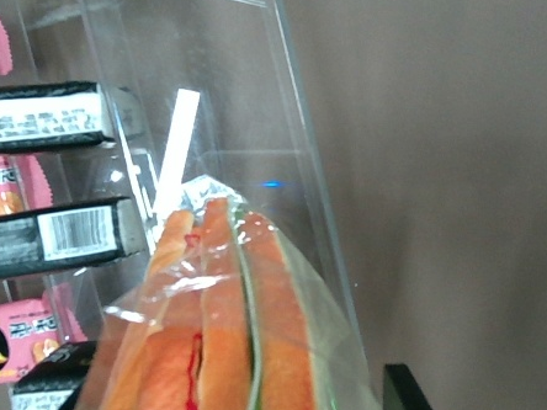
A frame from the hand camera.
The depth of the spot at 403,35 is 33 cm.
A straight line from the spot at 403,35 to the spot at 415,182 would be 10 cm long.
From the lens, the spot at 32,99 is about 20 cm away.
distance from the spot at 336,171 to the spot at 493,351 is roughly 18 cm
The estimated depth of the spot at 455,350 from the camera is 34 cm.
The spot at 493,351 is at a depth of 34 cm.
